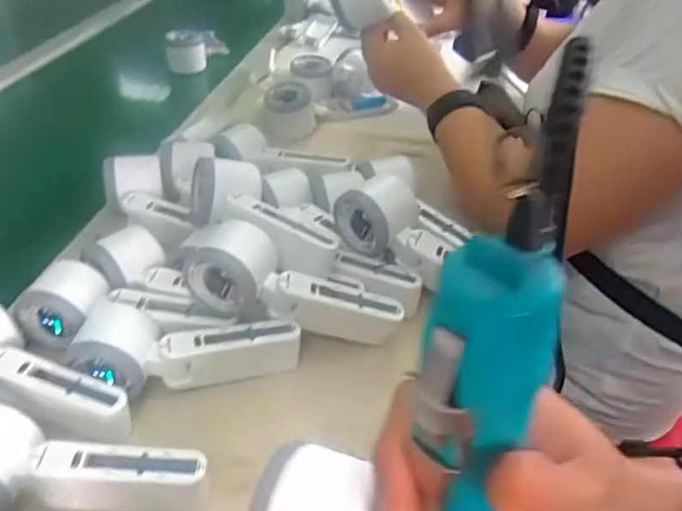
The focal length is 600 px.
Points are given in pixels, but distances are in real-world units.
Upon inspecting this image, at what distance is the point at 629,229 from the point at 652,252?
1.53 inches

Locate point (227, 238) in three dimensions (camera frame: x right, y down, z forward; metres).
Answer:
(-0.089, -0.014, 0.466)

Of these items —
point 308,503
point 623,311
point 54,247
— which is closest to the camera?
point 308,503

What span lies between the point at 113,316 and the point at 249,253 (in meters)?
0.111

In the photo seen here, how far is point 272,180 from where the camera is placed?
0.579 m

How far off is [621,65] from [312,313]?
298mm

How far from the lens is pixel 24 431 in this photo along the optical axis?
36.7 centimetres

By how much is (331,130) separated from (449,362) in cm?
63.3

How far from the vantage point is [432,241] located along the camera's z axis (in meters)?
0.487

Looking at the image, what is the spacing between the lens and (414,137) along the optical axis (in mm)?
749

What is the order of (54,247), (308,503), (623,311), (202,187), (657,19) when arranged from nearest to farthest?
(308,503) → (657,19) → (202,187) → (623,311) → (54,247)

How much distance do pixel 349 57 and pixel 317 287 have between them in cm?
45.7

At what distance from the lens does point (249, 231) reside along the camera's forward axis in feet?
1.508

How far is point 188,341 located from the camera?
43.0 cm

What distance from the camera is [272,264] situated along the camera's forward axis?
18.70 inches

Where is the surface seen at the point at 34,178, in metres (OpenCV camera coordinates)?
(-0.856, -0.215, 1.658)

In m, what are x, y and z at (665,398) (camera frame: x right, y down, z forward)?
(0.326, 0.144, 0.600)

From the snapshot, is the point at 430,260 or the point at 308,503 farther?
the point at 430,260

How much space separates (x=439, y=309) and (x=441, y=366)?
0.052 ft

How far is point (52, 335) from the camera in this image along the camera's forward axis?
1.508 ft

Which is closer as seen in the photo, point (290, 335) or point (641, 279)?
point (290, 335)

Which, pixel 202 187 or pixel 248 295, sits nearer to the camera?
pixel 248 295

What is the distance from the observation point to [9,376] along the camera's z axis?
397 millimetres
